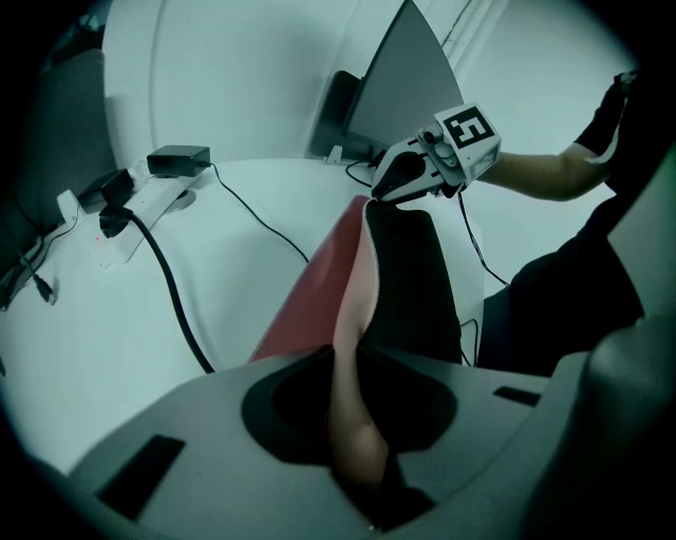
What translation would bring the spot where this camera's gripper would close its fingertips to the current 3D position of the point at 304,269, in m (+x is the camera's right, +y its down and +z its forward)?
(-0.049, -0.052, 0.069)

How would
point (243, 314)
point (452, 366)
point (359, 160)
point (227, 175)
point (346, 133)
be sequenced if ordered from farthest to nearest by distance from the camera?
point (359, 160) → point (346, 133) → point (227, 175) → point (243, 314) → point (452, 366)

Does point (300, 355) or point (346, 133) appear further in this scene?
point (346, 133)

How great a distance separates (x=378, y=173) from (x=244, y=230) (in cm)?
21.5

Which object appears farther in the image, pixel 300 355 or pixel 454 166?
pixel 454 166

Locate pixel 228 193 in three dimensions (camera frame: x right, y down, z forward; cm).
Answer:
(-18.3, -12.3, 21.5)

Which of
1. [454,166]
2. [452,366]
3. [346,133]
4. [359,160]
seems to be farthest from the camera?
[359,160]

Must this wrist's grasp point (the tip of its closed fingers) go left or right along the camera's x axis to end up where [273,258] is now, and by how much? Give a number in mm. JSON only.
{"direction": "left", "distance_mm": 87}

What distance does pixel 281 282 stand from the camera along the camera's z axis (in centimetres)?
16.3

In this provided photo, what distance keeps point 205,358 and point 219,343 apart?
1.7 cm

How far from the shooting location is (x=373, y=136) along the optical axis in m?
0.346

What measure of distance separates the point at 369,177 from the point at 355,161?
11.0cm

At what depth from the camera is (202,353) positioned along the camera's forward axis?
0.096 metres

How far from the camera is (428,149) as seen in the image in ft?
0.605

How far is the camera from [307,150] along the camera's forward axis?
1.271 feet

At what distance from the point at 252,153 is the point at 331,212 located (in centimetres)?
26.1

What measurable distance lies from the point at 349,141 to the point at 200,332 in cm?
57.2

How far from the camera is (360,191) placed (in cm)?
38.9

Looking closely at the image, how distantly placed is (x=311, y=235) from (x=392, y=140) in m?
0.435

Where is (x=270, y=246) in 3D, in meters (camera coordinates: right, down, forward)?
(-0.086, -0.027, 0.186)

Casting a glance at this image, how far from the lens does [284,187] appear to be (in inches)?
10.94

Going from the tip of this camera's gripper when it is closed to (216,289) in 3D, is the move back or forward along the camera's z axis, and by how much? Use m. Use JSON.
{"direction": "forward", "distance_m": 0.021}

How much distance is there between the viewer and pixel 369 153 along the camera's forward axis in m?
0.522

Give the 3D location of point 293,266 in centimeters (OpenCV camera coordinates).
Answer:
(-5.5, -0.2, 18.0)

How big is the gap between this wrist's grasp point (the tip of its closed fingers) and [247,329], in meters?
0.091

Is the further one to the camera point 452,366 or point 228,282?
point 228,282

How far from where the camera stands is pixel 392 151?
8.33 inches
